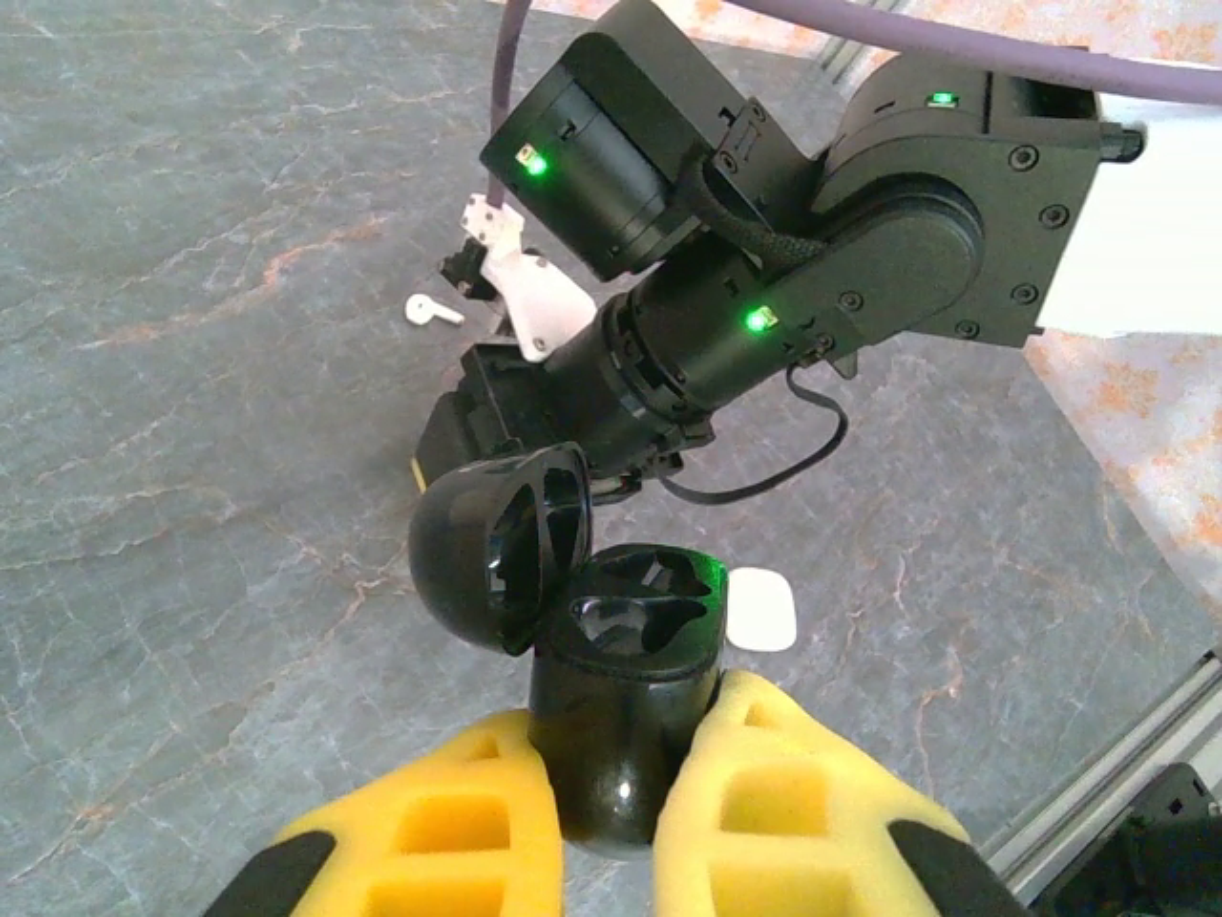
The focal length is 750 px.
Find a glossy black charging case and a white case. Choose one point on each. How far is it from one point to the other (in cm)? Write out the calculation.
Glossy black charging case: pixel (621, 736), depth ≈ 7.5 cm
White case: pixel (760, 612), depth ≈ 40.9 cm
Difference in the image plane ≈ 10.1 cm
Depth difference = 40.9 − 7.5 = 33.4 cm
Straight-line distance = √(difference in the image plane² + depth difference²) = √(10.1² + 33.4²) = 34.9 cm
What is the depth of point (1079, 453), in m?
0.67
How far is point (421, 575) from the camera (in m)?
0.08
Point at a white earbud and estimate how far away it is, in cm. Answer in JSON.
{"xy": [430, 306], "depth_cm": 42.8}
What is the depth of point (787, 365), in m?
0.26
